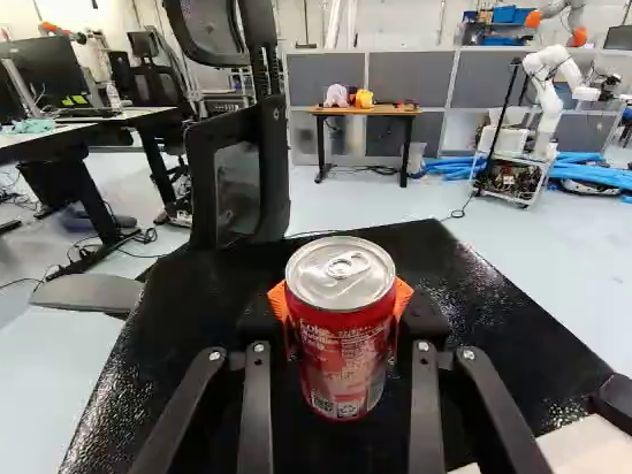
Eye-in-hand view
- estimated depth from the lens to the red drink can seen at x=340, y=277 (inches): 5
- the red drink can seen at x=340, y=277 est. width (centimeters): 5
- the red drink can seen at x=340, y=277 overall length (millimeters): 111
